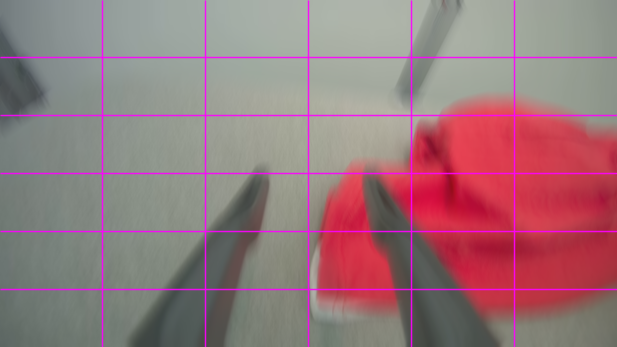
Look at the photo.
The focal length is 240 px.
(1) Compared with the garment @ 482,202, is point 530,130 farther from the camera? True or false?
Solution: true
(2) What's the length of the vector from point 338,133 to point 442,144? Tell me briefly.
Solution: The distance is about 101 mm.
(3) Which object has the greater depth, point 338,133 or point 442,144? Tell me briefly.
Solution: Point 338,133, it's more distant.
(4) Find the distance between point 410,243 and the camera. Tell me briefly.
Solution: It's roughly 71 mm from the lens.
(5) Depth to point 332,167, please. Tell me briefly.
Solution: About 215 mm.
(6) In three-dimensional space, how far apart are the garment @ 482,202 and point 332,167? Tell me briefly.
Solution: Best guess: 117 mm.
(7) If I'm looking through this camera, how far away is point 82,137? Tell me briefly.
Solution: It's 211 mm away.
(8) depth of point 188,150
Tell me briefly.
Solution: The depth is 209 mm.
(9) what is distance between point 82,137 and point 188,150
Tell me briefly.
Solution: Looks like 105 mm.
